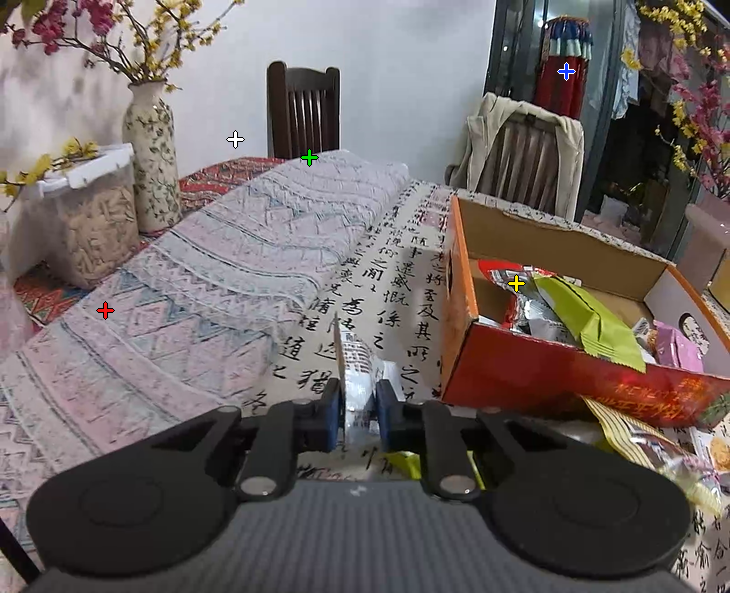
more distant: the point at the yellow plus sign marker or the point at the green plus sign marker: point at the green plus sign marker
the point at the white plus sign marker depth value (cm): 65.2
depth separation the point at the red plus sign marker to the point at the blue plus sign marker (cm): 72.5
